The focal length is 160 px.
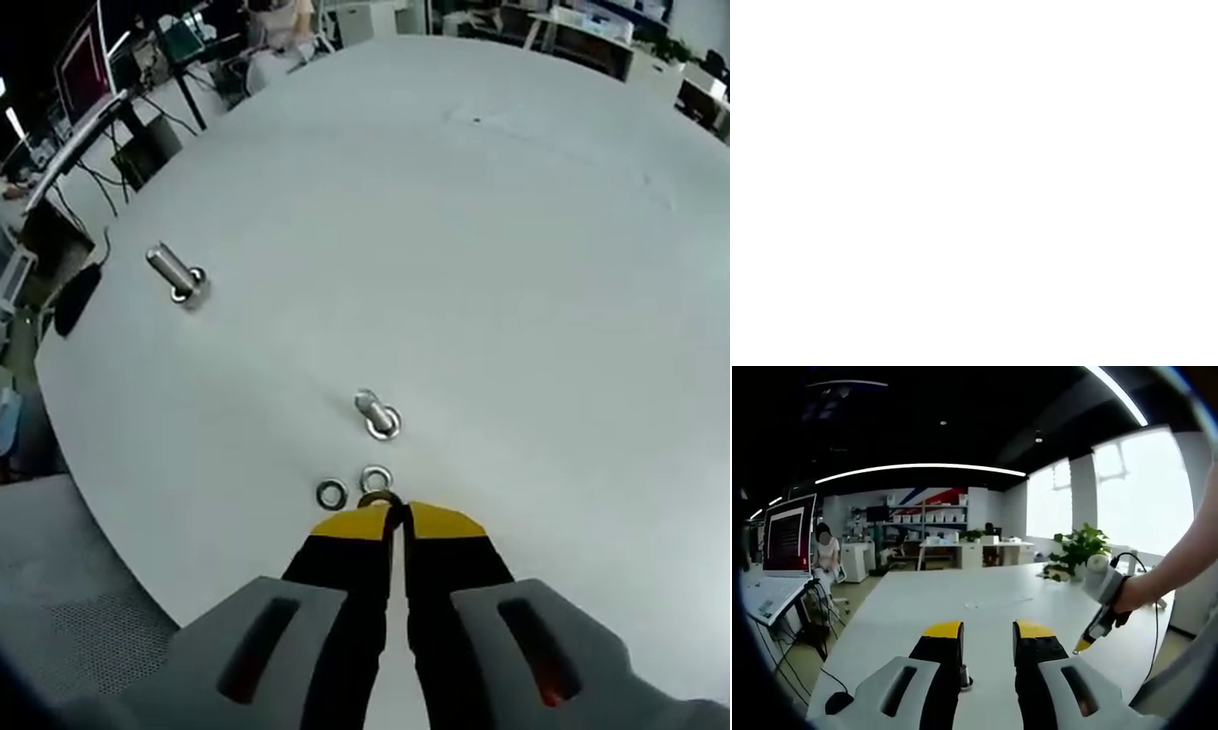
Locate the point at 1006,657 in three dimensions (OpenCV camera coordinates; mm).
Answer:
(49, 252, 318)

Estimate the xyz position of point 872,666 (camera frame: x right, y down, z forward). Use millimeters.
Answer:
(-258, 261, 223)

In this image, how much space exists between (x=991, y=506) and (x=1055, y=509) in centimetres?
306.8

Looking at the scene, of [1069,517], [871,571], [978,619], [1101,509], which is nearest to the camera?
[978,619]

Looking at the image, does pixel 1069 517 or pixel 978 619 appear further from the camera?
pixel 1069 517

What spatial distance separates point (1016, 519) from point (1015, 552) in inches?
76.42

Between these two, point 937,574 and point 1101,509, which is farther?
point 1101,509

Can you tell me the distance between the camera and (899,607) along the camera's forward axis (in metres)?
0.53

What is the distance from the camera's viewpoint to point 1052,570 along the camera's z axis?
89.2 cm

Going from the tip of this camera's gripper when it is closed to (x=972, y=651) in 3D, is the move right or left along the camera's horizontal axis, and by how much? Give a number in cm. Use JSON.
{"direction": "left", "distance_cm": 2.9}

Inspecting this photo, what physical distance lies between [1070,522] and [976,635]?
124.58 inches

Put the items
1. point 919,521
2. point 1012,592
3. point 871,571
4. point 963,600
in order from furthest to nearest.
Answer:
point 919,521
point 871,571
point 1012,592
point 963,600

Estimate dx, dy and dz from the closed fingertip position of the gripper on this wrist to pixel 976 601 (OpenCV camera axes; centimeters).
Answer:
(-3.7, 15.7, 51.4)

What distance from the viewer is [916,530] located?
5.31 m

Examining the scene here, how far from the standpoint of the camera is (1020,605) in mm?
595

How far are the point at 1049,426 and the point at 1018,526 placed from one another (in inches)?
137.53

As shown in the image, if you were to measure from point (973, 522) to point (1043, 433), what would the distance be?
13.426 ft

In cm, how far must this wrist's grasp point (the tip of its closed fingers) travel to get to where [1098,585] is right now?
20.1

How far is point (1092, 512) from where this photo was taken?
2249mm

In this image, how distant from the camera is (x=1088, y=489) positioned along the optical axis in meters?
2.26

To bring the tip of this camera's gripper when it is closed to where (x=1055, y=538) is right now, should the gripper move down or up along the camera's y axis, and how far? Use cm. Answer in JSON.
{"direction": "up", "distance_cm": 12.9}

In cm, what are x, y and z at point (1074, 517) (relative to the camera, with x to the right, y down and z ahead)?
(169.6, -64.3, 269.1)

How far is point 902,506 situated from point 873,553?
2479mm

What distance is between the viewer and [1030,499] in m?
4.38

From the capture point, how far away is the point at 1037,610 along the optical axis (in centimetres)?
55.5

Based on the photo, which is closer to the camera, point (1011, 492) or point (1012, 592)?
point (1012, 592)

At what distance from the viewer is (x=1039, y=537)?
406.1cm
